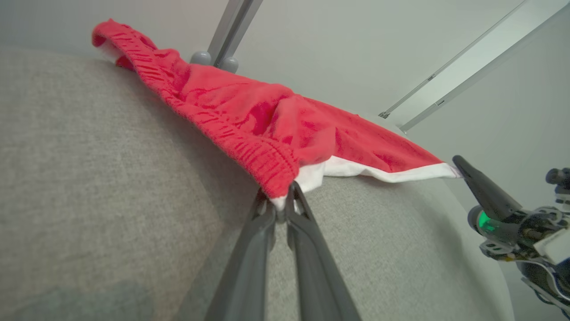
Question: Checking: how far is the point at x=508, y=146 from my camera right now?
Answer: 66 centimeters.

Question: Checking: how far is the point at x=498, y=146 from my camera right now?
Answer: 67 centimeters.

Question: Checking: how far is the point at x=62, y=30 from my camera right now?
Answer: 21 centimeters.

Question: Checking: how far is the point at x=485, y=49 from my camera right now?
Answer: 67 centimeters.

Question: Checking: how far is the point at x=479, y=125 from my camera right now?
Answer: 70 centimeters.

Question: Checking: how far is the point at x=496, y=174 from my camera right now?
Answer: 67 centimeters.

